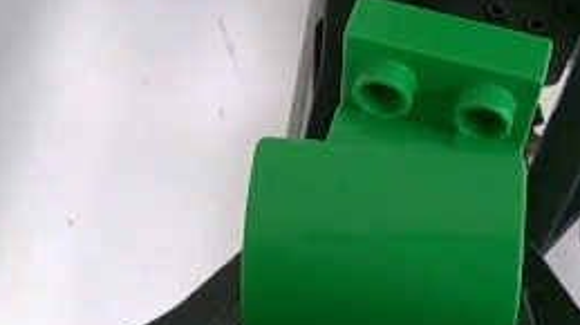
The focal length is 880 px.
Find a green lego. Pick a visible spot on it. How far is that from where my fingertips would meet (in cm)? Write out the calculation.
Where the fingertips would meet: pixel (369, 263), depth ~ 14.9 cm
Green lego: pixel (384, 256), depth ~ 10.5 cm
Ahead = object depth - fingertip depth = 10.5 - 14.9 = -4.4 cm
Right of the fingertips ~ 0.4 cm
Down from the fingertips ~ -0.6 cm
Straight-line distance = sqrt(ahead**2 + right**2 + down**2) = sqrt((-4.4)**2 + 0.4**2 + (-0.6)**2) = 4.5 cm
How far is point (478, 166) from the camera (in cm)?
11.2
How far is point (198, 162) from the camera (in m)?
0.505
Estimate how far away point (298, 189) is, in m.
0.108
